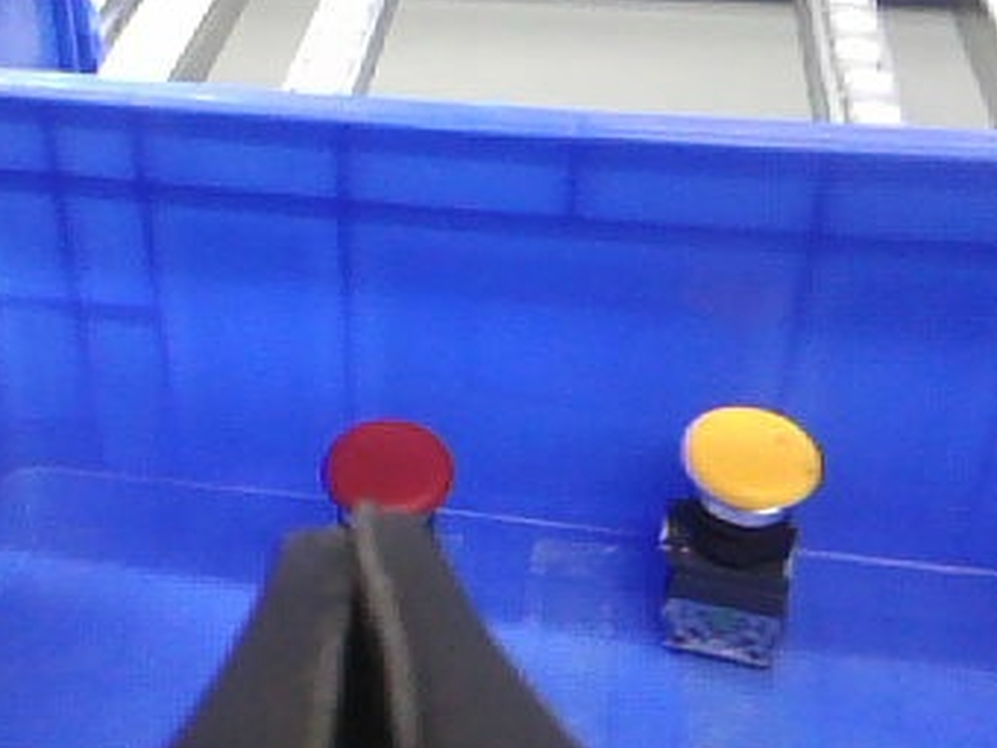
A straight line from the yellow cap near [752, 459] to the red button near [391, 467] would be 4 inches long.
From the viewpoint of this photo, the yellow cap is 16 inches away.
